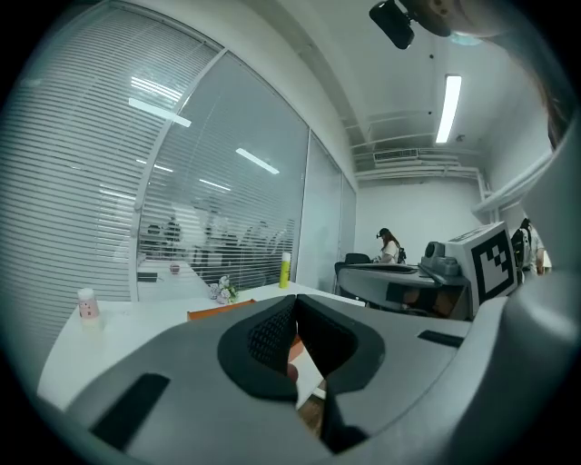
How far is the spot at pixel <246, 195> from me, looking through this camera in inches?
31 inches
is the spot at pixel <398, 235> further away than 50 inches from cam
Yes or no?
yes
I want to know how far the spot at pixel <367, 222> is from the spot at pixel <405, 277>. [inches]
132 inches
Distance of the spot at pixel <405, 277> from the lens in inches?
4 inches
